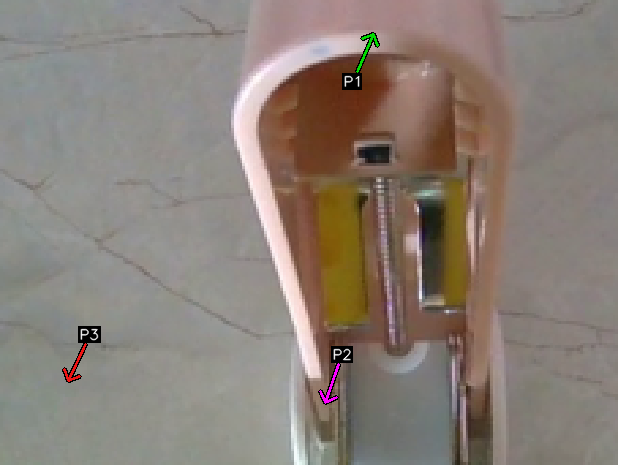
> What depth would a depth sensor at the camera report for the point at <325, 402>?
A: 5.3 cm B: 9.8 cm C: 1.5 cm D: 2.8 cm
B
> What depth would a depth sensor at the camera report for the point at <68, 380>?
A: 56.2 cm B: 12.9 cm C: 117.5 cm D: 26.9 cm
B
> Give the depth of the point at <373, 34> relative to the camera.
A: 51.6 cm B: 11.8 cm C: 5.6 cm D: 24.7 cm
C
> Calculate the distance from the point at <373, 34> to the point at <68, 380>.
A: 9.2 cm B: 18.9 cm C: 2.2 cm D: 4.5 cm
A
